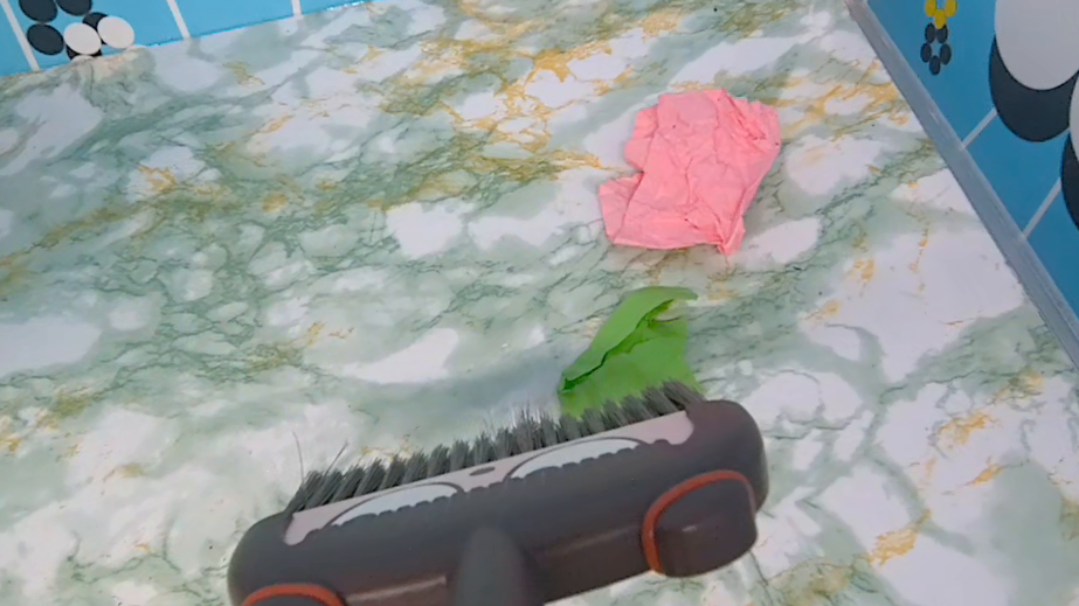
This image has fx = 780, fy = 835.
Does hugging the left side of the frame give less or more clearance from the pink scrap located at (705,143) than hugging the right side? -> More.
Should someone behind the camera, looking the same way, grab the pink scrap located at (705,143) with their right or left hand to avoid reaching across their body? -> Right.
